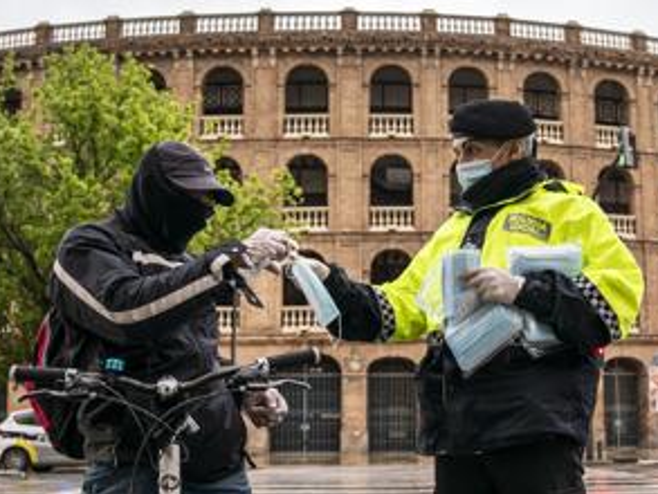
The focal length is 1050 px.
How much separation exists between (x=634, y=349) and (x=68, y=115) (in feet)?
62.6

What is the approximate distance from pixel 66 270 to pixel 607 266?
1.64m

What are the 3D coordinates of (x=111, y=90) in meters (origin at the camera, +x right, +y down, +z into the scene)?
(-4.45, -3.19, 21.39)

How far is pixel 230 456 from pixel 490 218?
1121 mm

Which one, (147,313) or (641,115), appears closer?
(147,313)

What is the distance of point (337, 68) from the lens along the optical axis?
105 ft

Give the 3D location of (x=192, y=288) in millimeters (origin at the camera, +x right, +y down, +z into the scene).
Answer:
(-377, 113, 2912)

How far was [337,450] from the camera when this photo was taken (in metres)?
30.3

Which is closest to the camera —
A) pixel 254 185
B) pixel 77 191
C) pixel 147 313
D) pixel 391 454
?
pixel 147 313

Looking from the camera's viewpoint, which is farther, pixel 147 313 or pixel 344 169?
pixel 344 169

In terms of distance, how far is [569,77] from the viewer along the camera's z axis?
3279 cm

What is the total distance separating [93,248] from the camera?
10.5 ft

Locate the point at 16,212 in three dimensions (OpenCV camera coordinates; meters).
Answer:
(-6.13, -0.69, 20.75)

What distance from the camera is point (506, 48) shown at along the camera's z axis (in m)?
32.2

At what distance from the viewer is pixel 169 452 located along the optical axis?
3022 mm

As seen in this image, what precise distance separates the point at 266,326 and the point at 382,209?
4894mm

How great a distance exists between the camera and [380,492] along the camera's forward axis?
1459cm

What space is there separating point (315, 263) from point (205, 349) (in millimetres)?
438

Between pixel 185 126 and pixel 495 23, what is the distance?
13.8 meters

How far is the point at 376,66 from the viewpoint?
32203 mm

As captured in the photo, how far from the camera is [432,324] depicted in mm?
3539

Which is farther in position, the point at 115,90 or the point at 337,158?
the point at 337,158

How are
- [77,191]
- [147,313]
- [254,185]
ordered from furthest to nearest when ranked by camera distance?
[254,185] > [77,191] > [147,313]
